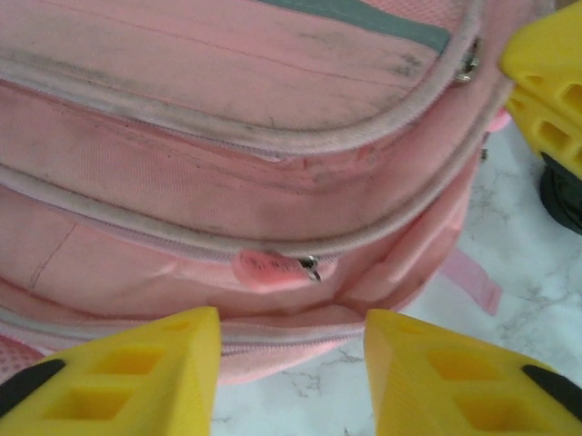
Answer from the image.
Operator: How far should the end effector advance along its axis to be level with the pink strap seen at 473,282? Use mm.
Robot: 168 millimeters.
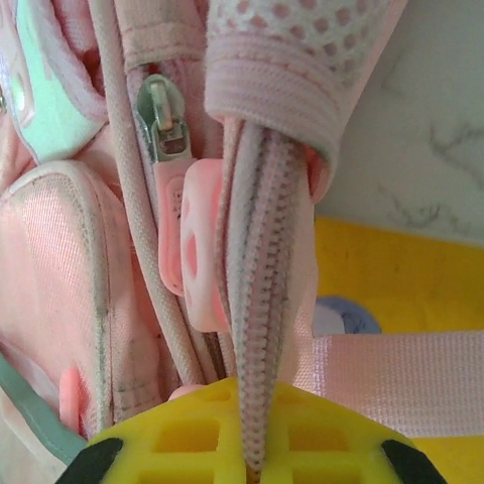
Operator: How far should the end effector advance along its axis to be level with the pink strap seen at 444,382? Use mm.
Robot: 20 millimeters.
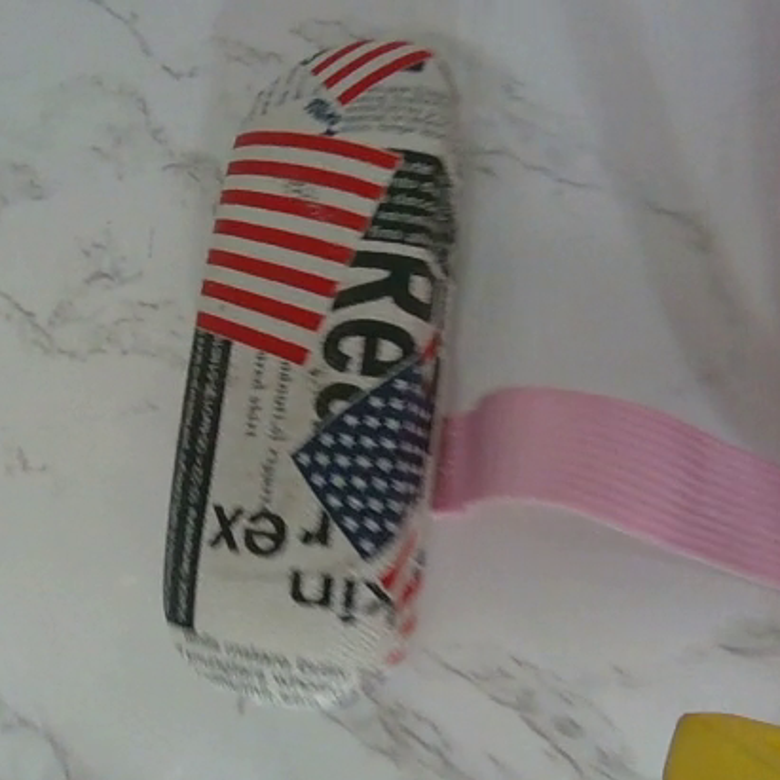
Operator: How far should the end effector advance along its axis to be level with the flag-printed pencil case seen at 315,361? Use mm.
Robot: 85 millimeters.
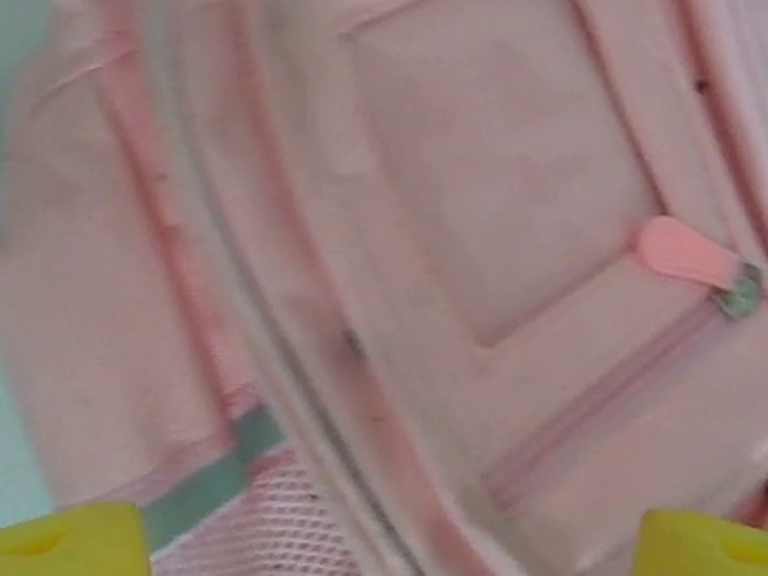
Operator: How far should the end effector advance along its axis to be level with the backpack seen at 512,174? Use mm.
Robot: 116 millimeters.
